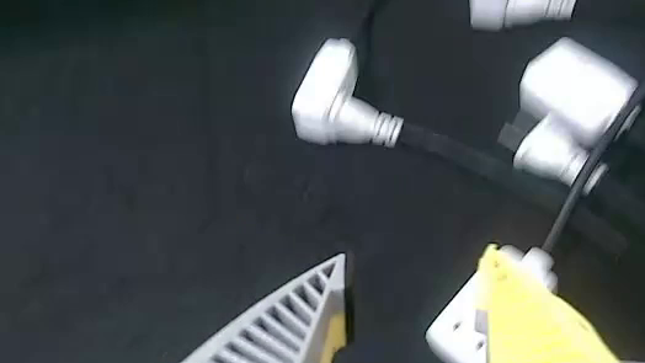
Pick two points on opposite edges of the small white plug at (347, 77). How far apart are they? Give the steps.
Actual size ≈ 5.6 cm
Opposite edges: (346, 141), (349, 42)
Size in pixels = √((349 − 346)² + (141 − 42)²) = 99 px
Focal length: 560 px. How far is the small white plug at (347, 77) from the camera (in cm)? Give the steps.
Depth = focal length × actual size ÷ size in pixels = 560 × 5.6 ÷ 99 = 31.7 cm
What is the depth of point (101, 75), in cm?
36.8
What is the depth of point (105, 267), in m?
0.29
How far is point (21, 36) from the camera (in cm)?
41.0
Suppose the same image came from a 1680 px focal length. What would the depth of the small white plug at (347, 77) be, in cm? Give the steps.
Depth = focal length × actual size ÷ size in pixels = 1680 × 5.6 ÷ 99 = 95.0 cm
